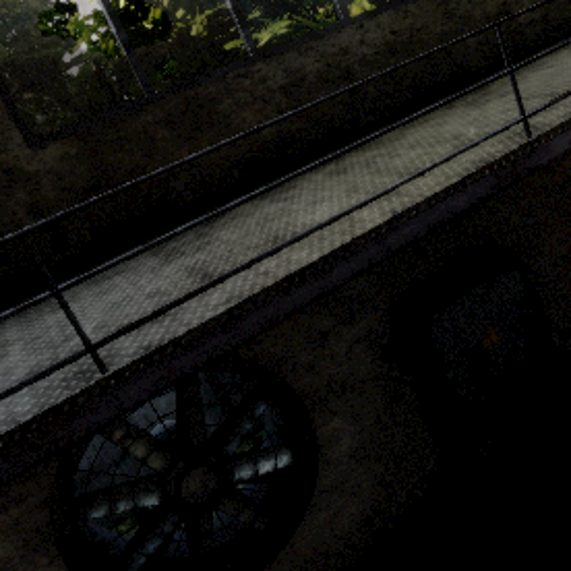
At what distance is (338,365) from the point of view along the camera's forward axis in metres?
6.22

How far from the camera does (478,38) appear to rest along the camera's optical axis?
6252 mm

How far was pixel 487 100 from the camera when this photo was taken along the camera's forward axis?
522cm

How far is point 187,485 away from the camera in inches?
227

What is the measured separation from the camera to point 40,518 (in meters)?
5.46

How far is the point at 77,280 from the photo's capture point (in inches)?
113

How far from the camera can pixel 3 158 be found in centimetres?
499

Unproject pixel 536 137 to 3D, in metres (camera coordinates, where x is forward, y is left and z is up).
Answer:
(3.60, -1.46, 0.86)

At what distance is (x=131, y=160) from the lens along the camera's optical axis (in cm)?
529

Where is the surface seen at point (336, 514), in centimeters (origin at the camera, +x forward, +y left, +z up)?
(646, -54, -221)

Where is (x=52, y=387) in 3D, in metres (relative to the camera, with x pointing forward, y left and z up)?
(3.09, 0.96, -0.44)

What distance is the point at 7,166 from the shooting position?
197 inches
